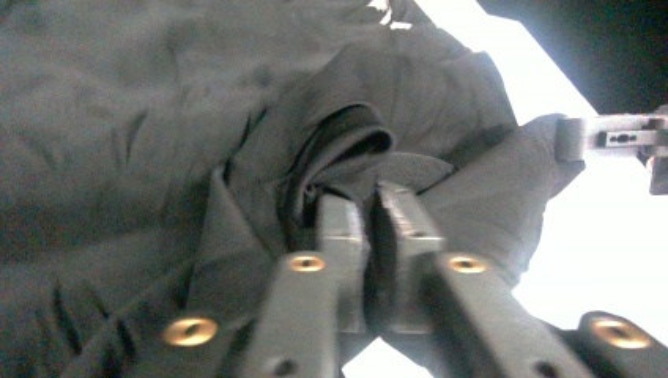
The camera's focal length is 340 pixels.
the cloth seen at column 347, row 150 vs the spot at pixel column 337, row 81 nearer camera:
The cloth seen at column 347, row 150.
